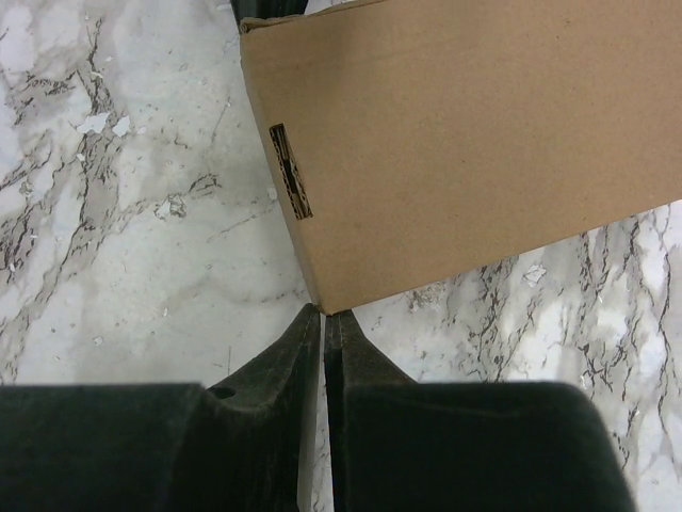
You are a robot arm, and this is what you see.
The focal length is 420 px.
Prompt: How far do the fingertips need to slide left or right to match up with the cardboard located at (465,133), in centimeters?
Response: right by 4.7

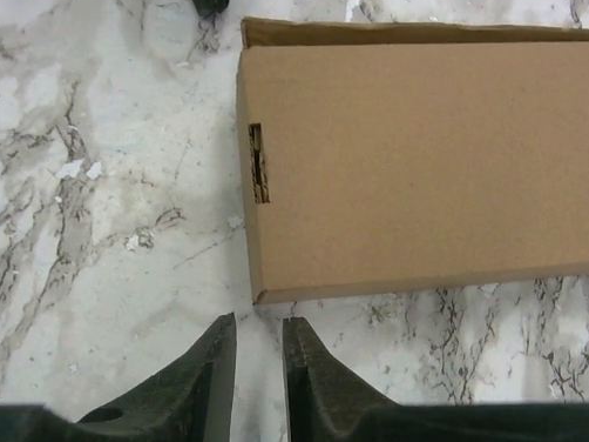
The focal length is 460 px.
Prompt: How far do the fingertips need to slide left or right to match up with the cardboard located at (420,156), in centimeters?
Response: right by 5.9

